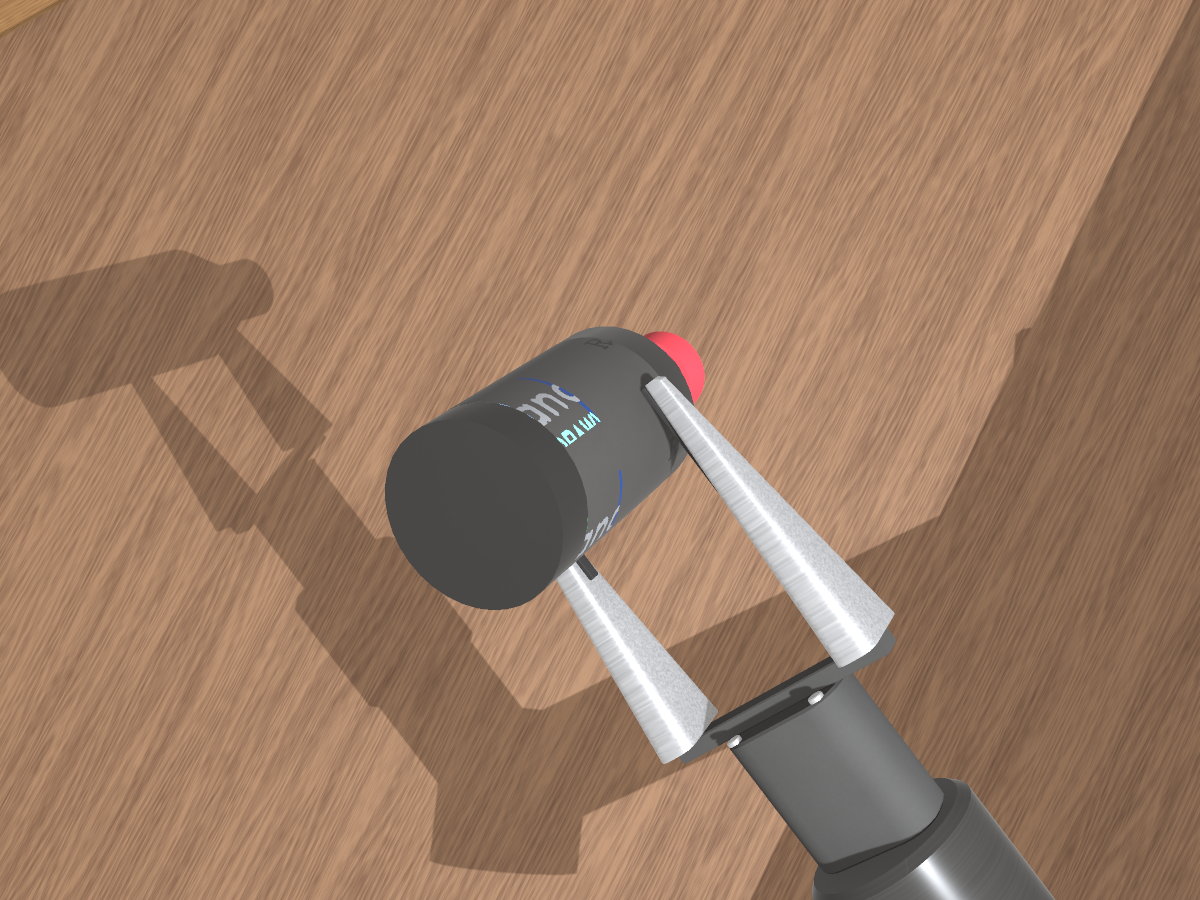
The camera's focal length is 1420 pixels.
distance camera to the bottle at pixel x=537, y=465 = 14.6 in
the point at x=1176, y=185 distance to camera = 55.1 in
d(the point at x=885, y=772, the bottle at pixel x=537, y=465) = 5.8 in
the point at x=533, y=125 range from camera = 55.3 in
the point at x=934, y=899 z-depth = 16.3 in
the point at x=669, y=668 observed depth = 18.3 in
